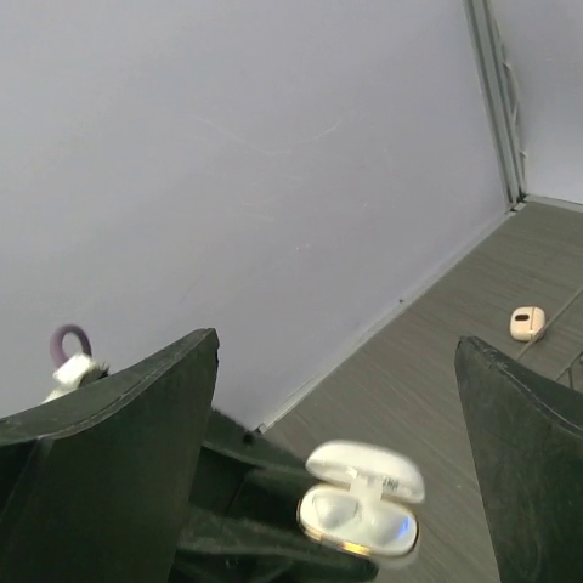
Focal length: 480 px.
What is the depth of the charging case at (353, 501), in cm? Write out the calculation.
Real size ≈ 4.5 cm
Edge pixels: (307, 493), (412, 512)
Apparent size = √((412 - 307)² + (512 - 493)²) = 107 px
Depth = focal length · real size / apparent size = 480 · 4.5 / 107 = 20.2 cm
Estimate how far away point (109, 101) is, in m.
0.511
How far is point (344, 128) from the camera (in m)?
0.680
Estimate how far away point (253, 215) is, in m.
0.652
